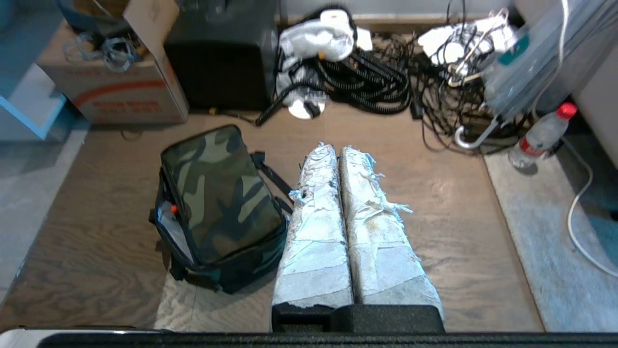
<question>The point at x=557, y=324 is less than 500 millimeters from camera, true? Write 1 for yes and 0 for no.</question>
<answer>0</answer>
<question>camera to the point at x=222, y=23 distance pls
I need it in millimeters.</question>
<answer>~815 millimeters</answer>
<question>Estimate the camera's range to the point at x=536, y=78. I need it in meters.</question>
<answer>~0.703 meters</answer>
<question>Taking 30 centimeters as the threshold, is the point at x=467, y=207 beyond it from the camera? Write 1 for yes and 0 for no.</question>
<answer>1</answer>
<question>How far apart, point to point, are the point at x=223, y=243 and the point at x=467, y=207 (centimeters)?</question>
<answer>~60.6 centimeters</answer>
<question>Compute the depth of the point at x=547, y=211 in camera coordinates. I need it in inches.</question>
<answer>~31.4 inches</answer>
